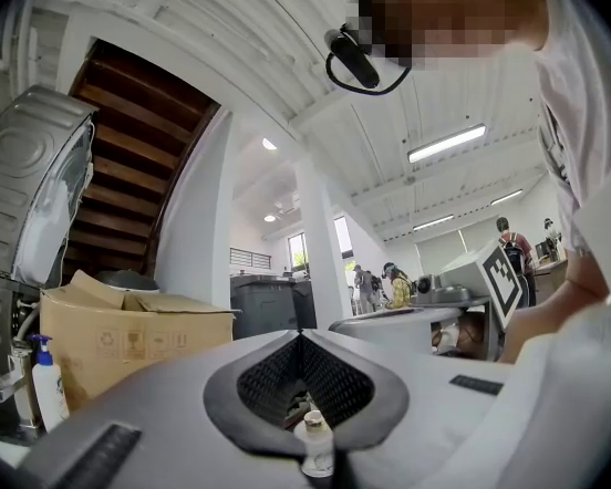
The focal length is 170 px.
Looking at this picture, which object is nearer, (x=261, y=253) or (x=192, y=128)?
(x=192, y=128)

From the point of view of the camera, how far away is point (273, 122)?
1.337 m

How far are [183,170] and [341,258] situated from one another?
2112 millimetres

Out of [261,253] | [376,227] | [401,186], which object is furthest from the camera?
[261,253]

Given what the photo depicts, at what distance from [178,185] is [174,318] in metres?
2.135

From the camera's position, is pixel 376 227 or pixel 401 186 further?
pixel 376 227

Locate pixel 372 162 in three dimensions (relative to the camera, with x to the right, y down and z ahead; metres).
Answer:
(1.031, -1.260, 2.318)

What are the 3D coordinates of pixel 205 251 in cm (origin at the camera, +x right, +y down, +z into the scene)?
(-52.0, 3.8, 78.6)

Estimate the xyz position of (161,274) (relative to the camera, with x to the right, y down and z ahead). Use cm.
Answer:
(-156.9, 33.7, 145.0)

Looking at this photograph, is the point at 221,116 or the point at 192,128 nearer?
the point at 192,128

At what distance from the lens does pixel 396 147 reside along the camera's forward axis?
6.713ft

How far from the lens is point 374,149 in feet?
6.836

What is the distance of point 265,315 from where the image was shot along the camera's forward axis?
1.000 metres

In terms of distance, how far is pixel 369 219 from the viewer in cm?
405.7

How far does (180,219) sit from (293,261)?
353.5 cm

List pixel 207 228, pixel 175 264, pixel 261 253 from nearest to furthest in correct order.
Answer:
pixel 207 228 → pixel 175 264 → pixel 261 253

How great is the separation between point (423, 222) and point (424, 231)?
1.185 metres

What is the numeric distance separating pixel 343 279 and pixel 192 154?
7.218ft

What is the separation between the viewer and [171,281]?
3.705ft

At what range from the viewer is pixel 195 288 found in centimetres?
78.6

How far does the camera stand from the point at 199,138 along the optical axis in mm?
1556

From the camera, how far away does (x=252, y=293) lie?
99.7 centimetres

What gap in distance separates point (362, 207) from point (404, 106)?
2.059 metres
